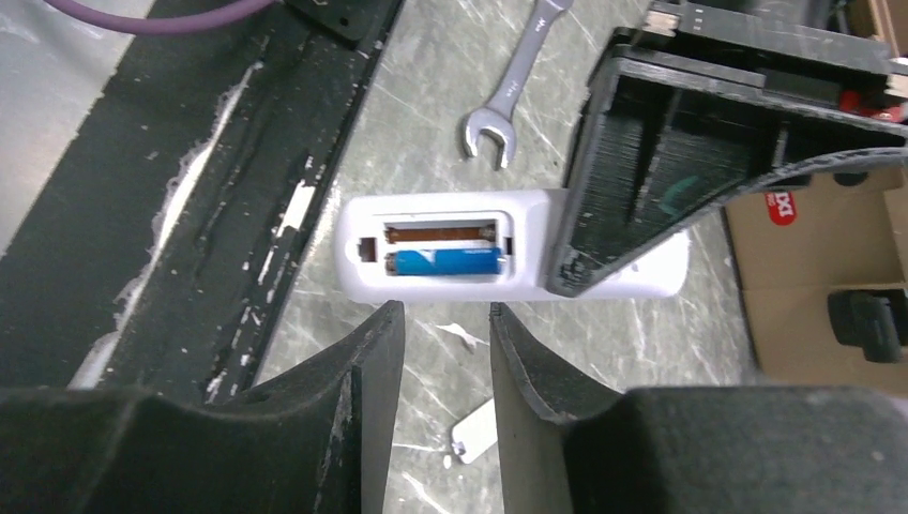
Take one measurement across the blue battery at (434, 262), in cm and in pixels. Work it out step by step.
Actual size ~ 4.6 cm
Edge pixels: (386, 265), (503, 260)
Size in the image = sqrt((503 - 386)**2 + (265 - 260)**2) = 117 px
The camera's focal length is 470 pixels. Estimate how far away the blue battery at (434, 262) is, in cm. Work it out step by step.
Distance = focal length * actual size / size in the image = 470 * 4.6 / 117 = 18.5 cm
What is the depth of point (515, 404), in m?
0.07
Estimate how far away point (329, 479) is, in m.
0.07
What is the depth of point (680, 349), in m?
0.46
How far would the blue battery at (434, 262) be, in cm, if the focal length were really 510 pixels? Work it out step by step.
Distance = focal length * actual size / size in the image = 510 * 4.6 / 117 = 20.1 cm
